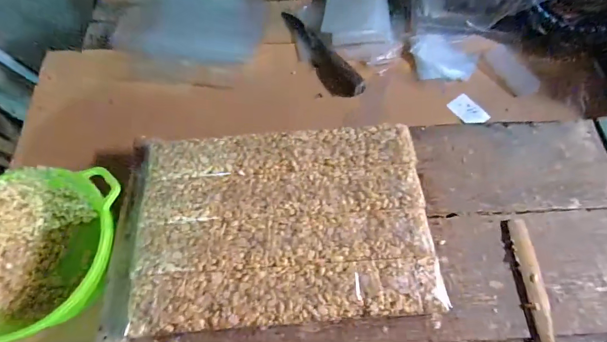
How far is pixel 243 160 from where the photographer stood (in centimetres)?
49.2

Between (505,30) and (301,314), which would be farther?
(505,30)

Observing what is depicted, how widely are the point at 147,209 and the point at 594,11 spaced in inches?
31.92

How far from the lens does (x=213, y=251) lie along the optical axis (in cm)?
43.7

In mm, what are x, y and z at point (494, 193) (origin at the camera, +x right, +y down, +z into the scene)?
(275, 33, 493)

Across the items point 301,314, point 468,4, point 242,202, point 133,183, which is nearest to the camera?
point 301,314

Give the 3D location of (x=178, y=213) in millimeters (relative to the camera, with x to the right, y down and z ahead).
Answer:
(-162, 55, 462)

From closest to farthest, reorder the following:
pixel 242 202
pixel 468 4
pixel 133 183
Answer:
pixel 242 202, pixel 133 183, pixel 468 4

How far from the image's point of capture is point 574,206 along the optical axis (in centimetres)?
48.3

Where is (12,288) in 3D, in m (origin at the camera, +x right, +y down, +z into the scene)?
(-0.395, 0.159, 0.497)

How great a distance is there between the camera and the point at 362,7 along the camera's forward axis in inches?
27.41

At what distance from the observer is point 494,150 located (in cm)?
51.4

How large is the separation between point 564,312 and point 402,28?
55.7 centimetres

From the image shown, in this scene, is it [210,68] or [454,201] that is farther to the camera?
[210,68]

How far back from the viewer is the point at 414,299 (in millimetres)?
404

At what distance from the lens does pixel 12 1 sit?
94.2 cm

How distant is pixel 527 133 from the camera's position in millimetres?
523

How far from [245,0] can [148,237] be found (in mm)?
528

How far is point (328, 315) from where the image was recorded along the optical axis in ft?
1.319

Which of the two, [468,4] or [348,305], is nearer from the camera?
[348,305]

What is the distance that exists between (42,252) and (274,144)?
1.191 ft

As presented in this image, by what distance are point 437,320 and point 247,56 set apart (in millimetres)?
553

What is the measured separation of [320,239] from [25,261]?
41.8 cm
